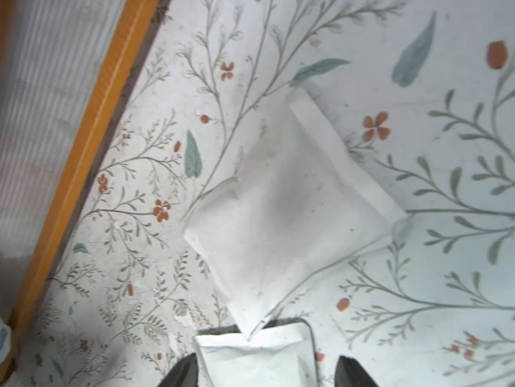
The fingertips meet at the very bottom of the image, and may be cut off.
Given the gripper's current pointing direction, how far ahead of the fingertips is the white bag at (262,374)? around 5.4 cm
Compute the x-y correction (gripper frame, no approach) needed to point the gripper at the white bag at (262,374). left: 0.6 cm, then down: 7.8 cm
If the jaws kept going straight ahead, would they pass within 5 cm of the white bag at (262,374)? no
